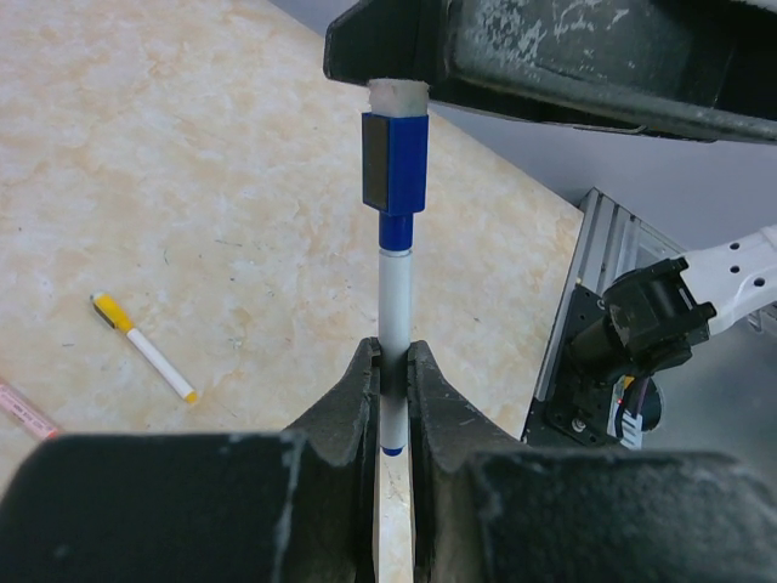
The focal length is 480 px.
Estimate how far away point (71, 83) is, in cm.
46.4
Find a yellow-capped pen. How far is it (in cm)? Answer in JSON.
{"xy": [106, 306], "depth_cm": 35.6}
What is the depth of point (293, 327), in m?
0.420
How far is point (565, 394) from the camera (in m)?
0.486
